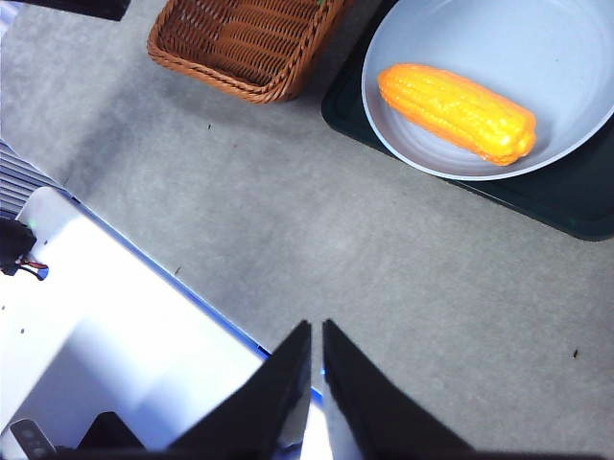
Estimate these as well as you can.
farther from lens, the brown wicker basket at [245, 43] or the orange-yellow corn at [460, 112] = The brown wicker basket
farther from lens, pixel [64, 25] or the flat black tray at [566, 205] = Pixel [64, 25]
farther from lens, pixel [62, 52] or the light-blue plate at [537, 49] = Pixel [62, 52]
farther from lens, pixel [363, 117] or pixel [192, 115] = Pixel [192, 115]
farther from lens, pixel [536, 81] or pixel [52, 349] = Pixel [52, 349]
